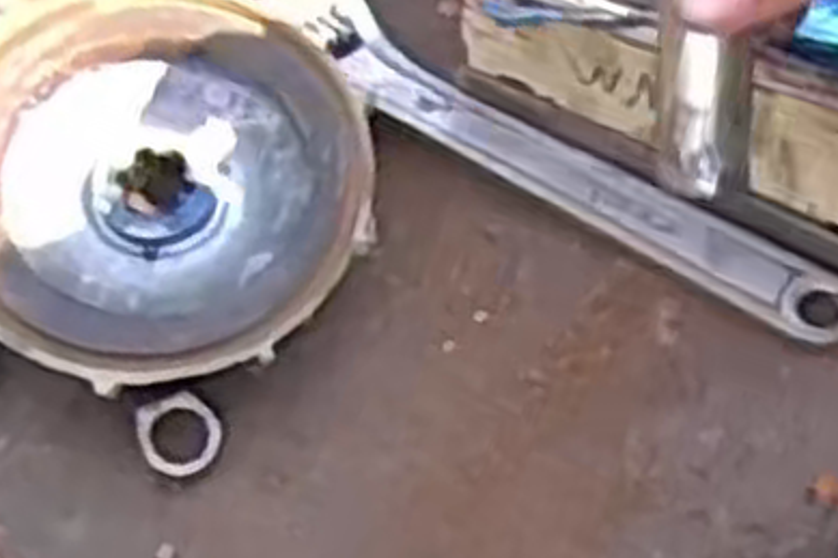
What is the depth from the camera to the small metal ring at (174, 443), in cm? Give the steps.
Edges: (182, 389), (182, 482)
Actual size across the view ≈ 3.1 cm
Size in pixels = 482 - 389 = 93 px
Focal length ≈ 1630 px
Distance = focal length * actual size / size in pixels = 1630 * 3.1 / 93 = 54.3 cm
